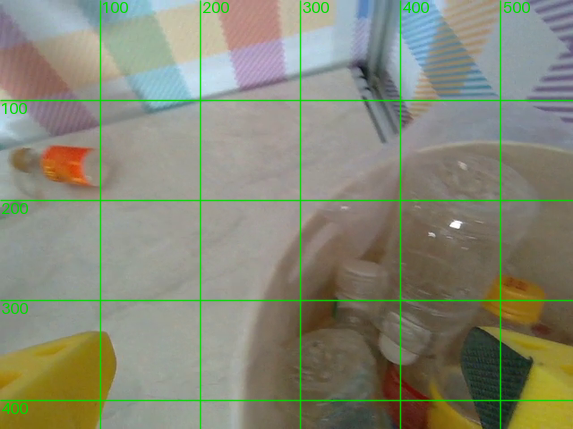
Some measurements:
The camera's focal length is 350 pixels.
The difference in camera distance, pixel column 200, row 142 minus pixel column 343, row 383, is 15 inches.
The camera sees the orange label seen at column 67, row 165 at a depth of 21 inches.
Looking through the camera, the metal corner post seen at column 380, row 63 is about 25 inches away.
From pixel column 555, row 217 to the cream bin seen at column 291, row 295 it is 7 inches.
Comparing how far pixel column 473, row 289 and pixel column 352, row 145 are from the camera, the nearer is pixel column 473, row 289.
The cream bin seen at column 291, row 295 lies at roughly 9 inches from the camera.
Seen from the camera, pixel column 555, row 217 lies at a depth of 9 inches.
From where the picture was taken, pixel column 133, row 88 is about 23 inches away.
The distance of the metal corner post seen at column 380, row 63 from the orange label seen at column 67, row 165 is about 22 inches.
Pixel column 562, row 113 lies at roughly 12 inches from the camera.
